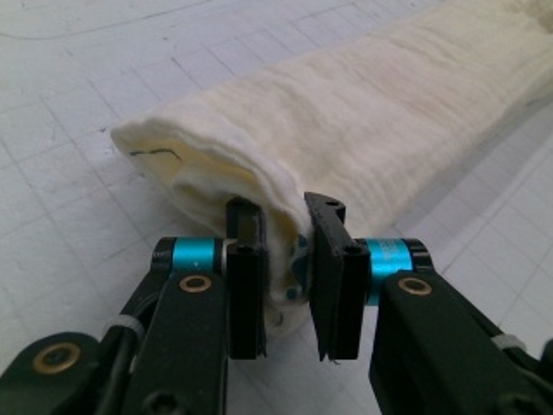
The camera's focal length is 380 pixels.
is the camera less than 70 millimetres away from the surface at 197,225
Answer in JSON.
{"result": false}
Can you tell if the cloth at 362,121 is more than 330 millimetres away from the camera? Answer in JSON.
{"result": false}
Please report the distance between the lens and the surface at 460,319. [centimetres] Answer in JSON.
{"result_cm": 6.4}
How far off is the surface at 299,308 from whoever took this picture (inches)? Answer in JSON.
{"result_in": 3.7}
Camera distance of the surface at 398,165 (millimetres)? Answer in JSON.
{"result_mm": 135}
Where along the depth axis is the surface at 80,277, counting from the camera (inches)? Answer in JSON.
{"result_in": 4.1}
